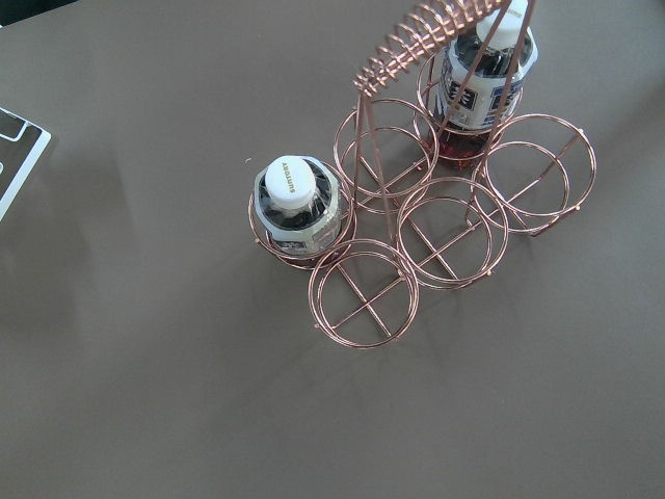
(1) What depth does the camera see point (x=158, y=423) at in centimetres?
Solution: 48.9
(2) Please estimate how far point (x=440, y=397) lies from point (x=323, y=46). (Unit: centimetres)
Solution: 40.0
(3) how far is it point (x=210, y=146) to point (x=261, y=431)
(Unit: centimetres)
Solution: 31.0
(4) dist point (x=604, y=204) to point (x=158, y=423) in centimetres?
Solution: 50.3
(5) Which is further into the scene, point (x=323, y=46) or point (x=440, y=397)?
Solution: point (x=323, y=46)
